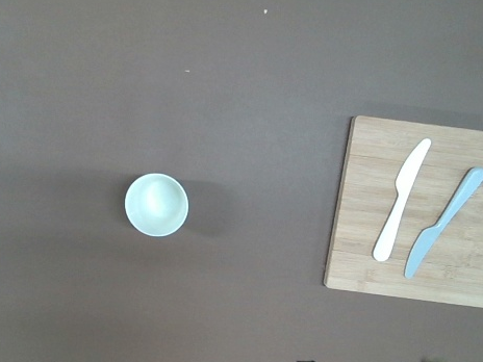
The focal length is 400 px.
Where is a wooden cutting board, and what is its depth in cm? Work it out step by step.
Position in the image: (463, 270)
Opposite edges: (428, 299), (450, 128)
Apparent span = sqrt((450 - 428)^2 + (299 - 128)^2) = 172 px
Real span: about 23.5 cm
Distance from the camera = focal length * real span / apparent span = 400 * 23.5 / 172 = 54.7 cm
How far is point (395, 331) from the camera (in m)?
0.58
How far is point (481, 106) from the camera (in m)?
0.53
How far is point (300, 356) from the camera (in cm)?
59.1
